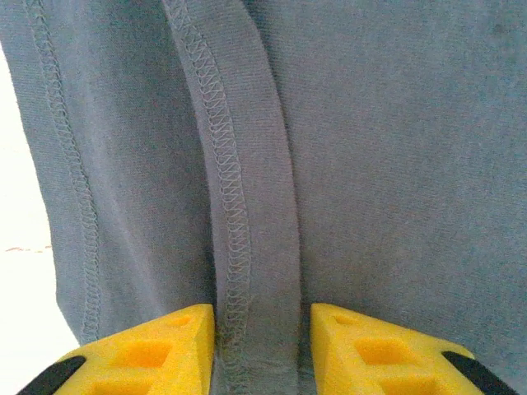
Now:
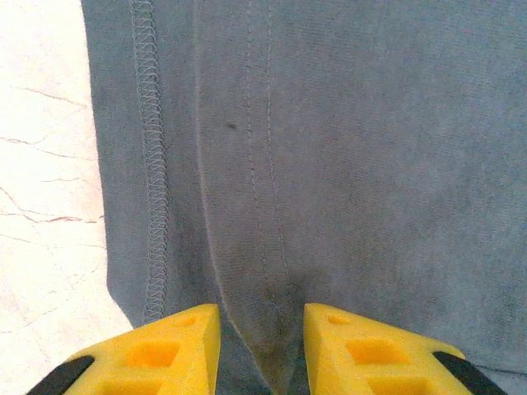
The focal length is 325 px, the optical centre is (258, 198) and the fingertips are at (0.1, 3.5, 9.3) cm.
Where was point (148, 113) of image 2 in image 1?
[65, 145]
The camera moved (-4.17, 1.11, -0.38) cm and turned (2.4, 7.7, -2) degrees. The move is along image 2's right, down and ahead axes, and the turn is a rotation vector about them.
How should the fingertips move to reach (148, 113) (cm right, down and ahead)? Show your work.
In image 1: (65, 145)
Lens distortion: small
Without the rotation = (65, 145) rotated by (-2.4, -7.7, 2) degrees = (4, 146)
Disparity in x = 4 − 148 = -144 px
Pixels from centre = 4 − 258 = -254 px
Depth = (focal length × move right − pixels from centre × move ahead) ÷ disparity = (325 × (-4.17) − (-254) × (-0.38)) ÷ (-144) = (-1355.25 − 96.52) ÷ (-144) = -1451.77 ÷ (-144) = 10.1 cm
Right of the camera = (x − centre x) × depth ÷ focal length = (148 − 258) × 10.1 ÷ 325 = -3.4 cm
Down from the camera = (y − centre y) × depth ÷ focal length = (113 − 198) × 10.1 ÷ 325 = -2.6 cm
From the fingertips = (right, down, depth) − fingertips = (-3.4, -2.6, 10.1) − (0.1, 3.5, 9.3) = (-3.5, -6.1, 0.8) cm
Between the fingers? no
